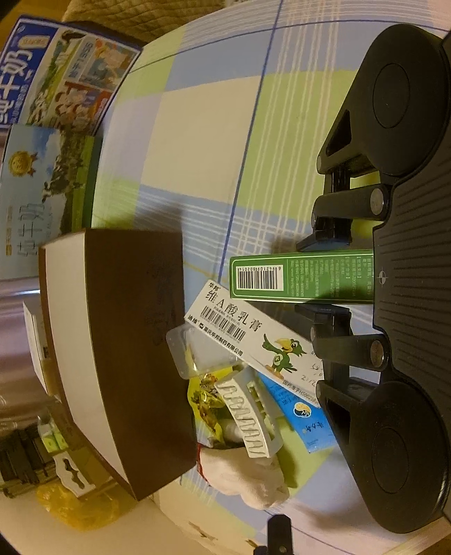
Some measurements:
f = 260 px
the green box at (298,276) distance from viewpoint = 135 millimeters
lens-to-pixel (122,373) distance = 225 millimeters
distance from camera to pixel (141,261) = 243 millimeters
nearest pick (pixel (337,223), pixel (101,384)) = Pixel (337,223)
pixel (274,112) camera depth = 207 millimeters
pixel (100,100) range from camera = 370 millimeters
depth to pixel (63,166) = 357 millimeters
